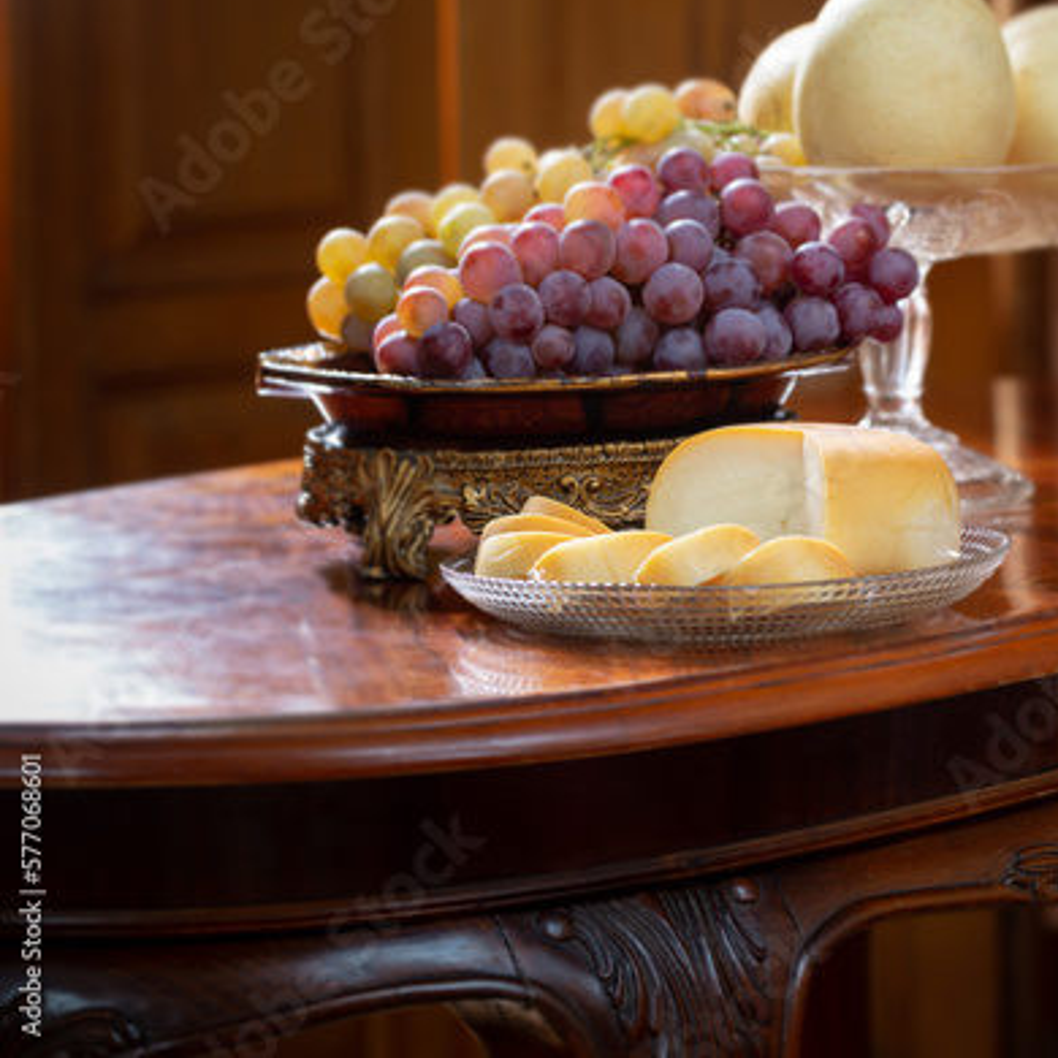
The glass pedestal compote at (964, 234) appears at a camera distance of 119.0 cm.
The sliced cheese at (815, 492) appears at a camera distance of 96.1 cm.
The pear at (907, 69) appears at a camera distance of 115.0 cm.
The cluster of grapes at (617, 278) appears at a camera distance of 106.4 cm.
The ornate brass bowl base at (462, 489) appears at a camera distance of 103.0 cm.
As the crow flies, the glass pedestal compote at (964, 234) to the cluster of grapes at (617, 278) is 19.0 cm.
